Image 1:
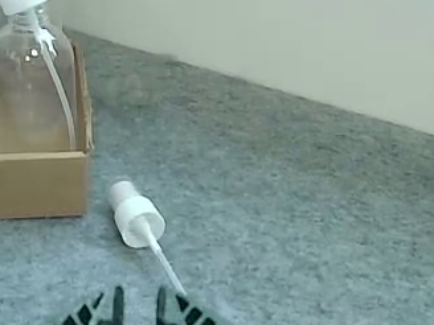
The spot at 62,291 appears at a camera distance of 10.7 inches.
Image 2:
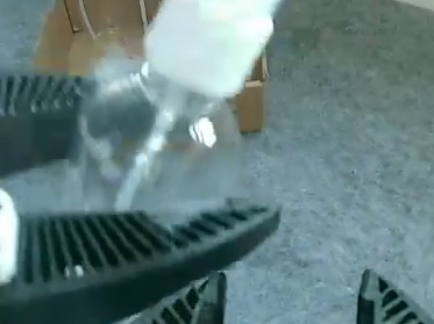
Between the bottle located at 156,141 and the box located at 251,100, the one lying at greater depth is the box.
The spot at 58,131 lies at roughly 6.0 inches from the camera.
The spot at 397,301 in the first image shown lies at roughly 11.7 inches from the camera.
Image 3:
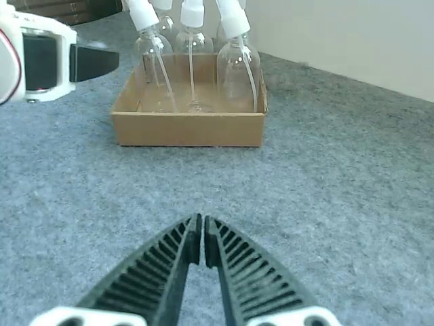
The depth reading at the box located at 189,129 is 12.0 inches.
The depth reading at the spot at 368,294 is 8.0 inches.
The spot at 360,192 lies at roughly 10.8 inches from the camera.
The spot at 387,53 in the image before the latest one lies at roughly 16.5 inches from the camera.
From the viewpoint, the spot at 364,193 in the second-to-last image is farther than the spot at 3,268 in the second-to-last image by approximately 8.5 inches.
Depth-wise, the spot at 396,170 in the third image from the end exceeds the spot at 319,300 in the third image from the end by 4.2 inches.
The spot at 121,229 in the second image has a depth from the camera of 4.7 inches.
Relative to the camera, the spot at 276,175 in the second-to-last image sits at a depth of 13.0 inches.
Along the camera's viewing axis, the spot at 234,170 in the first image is 14.8 inches out.
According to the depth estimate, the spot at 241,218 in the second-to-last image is 5.0 inches from the camera.
